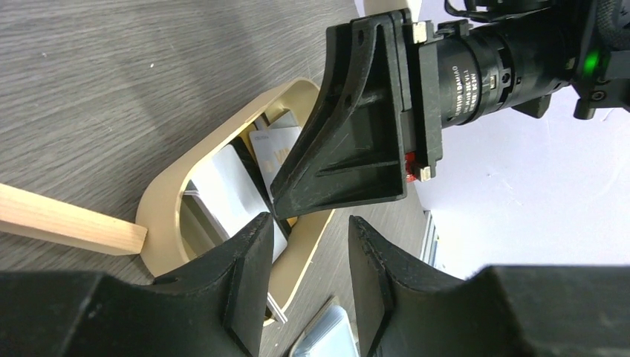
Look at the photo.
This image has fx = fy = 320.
- depth to point [186, 210]: 17.1 centimeters
- point [392, 255] vs point [85, 190] nearer camera: point [392, 255]
- point [590, 97] depth value: 17.8 centimeters
- closest between point [246, 18] and point [53, 39]: point [53, 39]
- point [53, 134] distance from viewpoint: 14.3 centimeters
- Distance (point [186, 210], point [85, 190]): 4.6 centimeters
- measured distance point [590, 97] to point [246, 18]: 25.1 centimeters
- dist point [53, 39] to point [392, 255]: 17.8 centimeters
